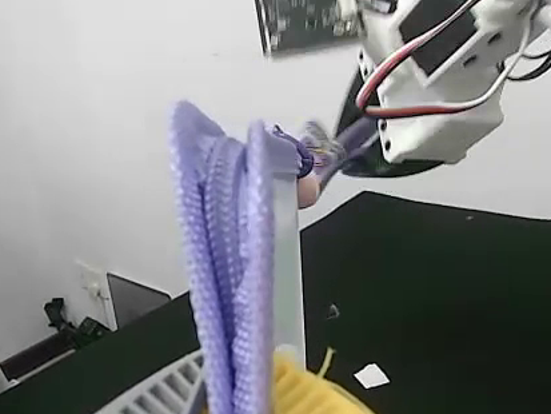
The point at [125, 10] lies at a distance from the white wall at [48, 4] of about 0.316 metres.
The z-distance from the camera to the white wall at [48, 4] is 1.456 metres.
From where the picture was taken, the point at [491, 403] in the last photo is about 0.481 metres away.
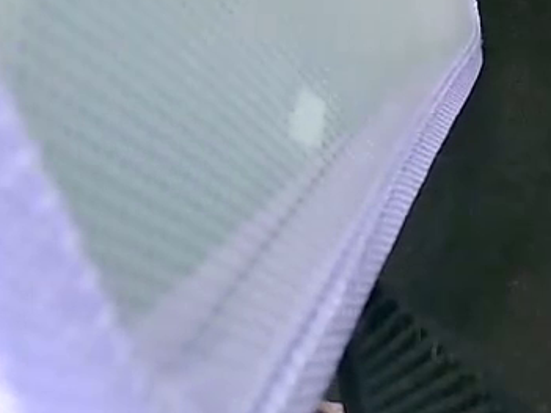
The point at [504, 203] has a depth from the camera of 0.247 metres.
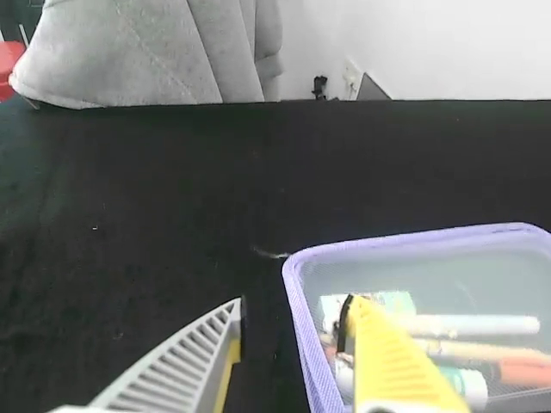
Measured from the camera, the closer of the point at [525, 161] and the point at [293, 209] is the point at [293, 209].
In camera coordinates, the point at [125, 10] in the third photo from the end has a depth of 1.263 metres.
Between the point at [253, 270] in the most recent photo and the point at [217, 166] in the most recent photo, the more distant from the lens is the point at [217, 166] in the most recent photo.
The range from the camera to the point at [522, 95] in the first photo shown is 0.774 metres.
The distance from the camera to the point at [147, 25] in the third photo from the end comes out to 1.237 metres.
